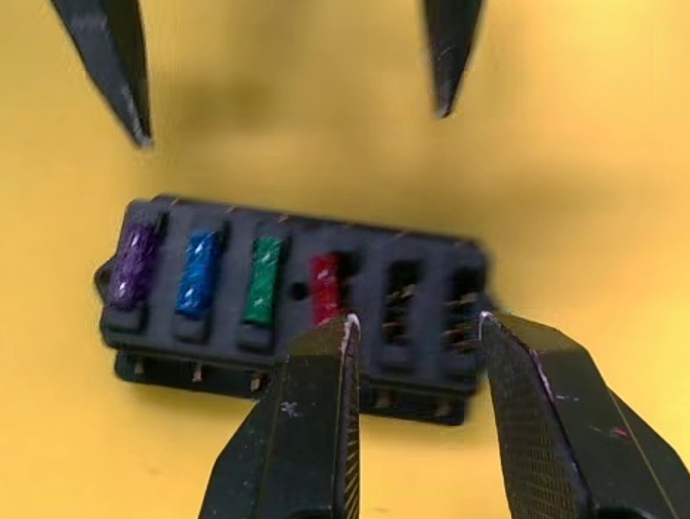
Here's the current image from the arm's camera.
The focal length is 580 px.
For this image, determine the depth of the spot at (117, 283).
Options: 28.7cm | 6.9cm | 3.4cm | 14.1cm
14.1cm
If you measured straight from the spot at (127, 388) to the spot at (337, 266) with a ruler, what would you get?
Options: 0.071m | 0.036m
0.071m
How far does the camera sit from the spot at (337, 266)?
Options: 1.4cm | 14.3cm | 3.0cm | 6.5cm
14.3cm
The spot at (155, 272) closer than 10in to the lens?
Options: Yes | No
Yes
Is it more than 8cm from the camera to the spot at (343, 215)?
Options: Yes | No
Yes
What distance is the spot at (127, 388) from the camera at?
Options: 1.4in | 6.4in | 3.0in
6.4in
